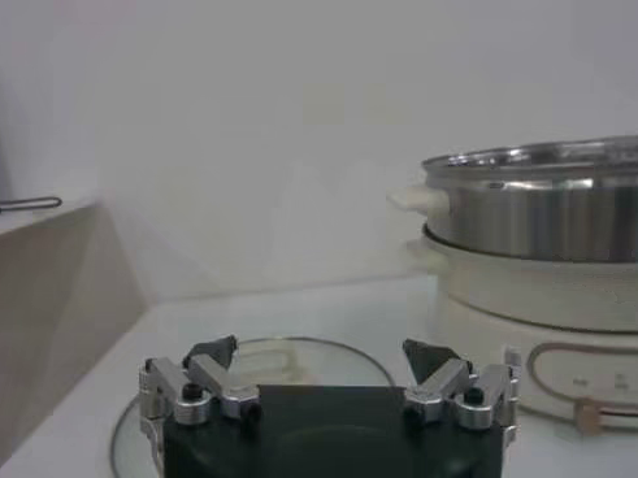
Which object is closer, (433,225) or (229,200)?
(433,225)

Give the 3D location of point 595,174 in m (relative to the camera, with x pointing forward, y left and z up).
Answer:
(0.308, -0.196, 0.046)

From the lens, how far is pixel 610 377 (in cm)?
33.8

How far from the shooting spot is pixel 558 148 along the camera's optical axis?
52.3 cm

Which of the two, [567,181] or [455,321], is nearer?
[567,181]

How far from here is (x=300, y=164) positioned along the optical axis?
71.6 cm

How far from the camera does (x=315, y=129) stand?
70.3cm

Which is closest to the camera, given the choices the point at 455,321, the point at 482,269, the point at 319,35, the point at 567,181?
the point at 567,181

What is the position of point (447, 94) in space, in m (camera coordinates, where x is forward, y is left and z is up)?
(0.693, -0.206, 0.232)

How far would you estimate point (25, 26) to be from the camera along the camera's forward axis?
2.175 ft

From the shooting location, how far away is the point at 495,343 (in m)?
0.389

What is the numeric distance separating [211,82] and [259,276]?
13.15 inches

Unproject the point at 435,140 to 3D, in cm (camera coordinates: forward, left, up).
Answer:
(70.9, -19.2, 16.1)

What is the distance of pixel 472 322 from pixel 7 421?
920 millimetres

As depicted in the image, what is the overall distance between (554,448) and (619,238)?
0.586 feet

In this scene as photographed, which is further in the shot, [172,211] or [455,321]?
[172,211]

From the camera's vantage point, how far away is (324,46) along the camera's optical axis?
674 mm

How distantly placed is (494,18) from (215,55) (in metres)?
0.440

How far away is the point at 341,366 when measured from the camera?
50.5 centimetres

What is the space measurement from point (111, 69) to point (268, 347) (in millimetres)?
511

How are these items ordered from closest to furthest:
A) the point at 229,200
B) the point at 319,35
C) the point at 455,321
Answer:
the point at 455,321, the point at 319,35, the point at 229,200

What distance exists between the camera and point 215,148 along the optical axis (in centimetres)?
70.8

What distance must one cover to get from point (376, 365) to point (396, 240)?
29.6 centimetres
